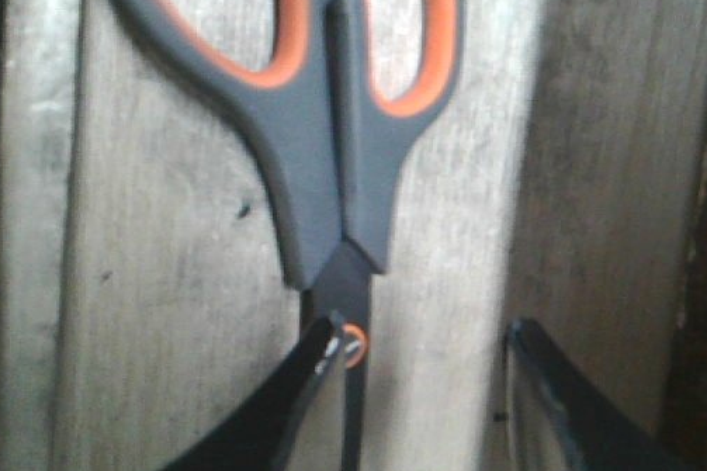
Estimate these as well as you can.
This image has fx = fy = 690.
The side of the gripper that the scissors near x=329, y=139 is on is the left.
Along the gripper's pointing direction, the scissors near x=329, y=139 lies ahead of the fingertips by 6.0cm.
